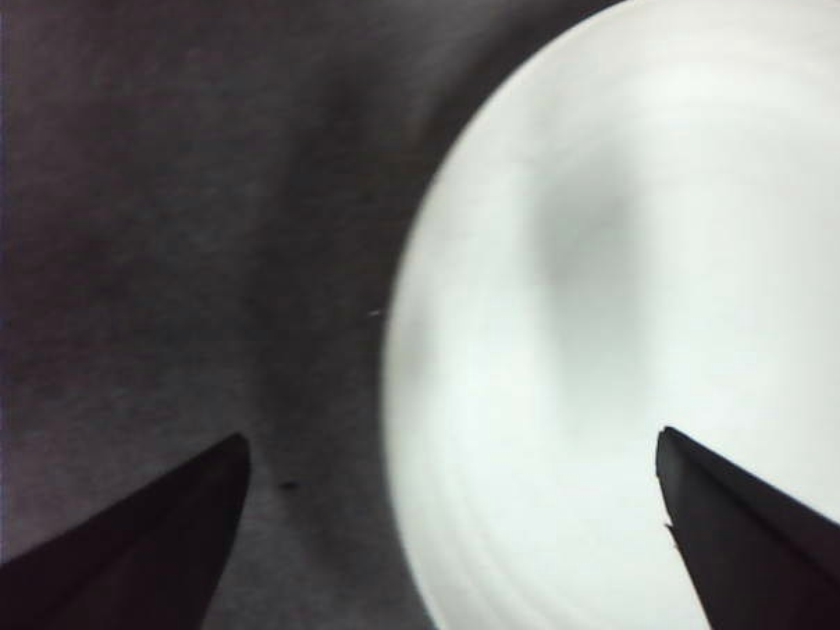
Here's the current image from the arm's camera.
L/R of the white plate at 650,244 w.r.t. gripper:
right
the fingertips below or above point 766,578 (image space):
above
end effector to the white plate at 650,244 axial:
0.07 m
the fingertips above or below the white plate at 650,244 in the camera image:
below
